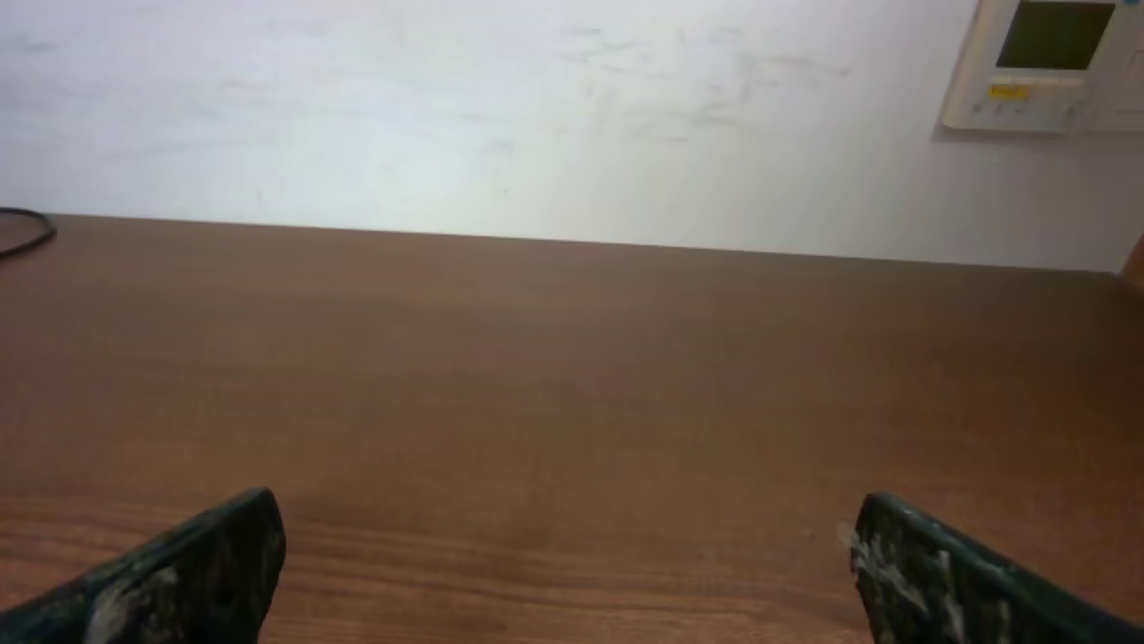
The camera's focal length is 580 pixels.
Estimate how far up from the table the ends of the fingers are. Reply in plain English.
I'd estimate 17.3 centimeters.
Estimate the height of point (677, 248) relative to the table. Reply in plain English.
It's 0.0 centimeters up.
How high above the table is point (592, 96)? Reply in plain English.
It's 15.4 centimeters up.
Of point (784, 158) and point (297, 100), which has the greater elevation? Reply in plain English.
It's point (297, 100).
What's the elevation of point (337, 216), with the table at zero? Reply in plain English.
Its height is 1.8 centimeters.
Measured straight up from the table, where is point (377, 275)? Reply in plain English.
Its height is 0.0 centimeters.
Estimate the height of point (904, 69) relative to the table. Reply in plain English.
It's 19.3 centimeters up.
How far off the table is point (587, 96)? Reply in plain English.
It's 15.4 centimeters up.
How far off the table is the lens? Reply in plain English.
The camera is at 25.1 centimeters.
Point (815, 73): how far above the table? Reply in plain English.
Its height is 18.5 centimeters.
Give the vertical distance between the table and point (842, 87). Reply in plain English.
It's 17.4 centimeters up.
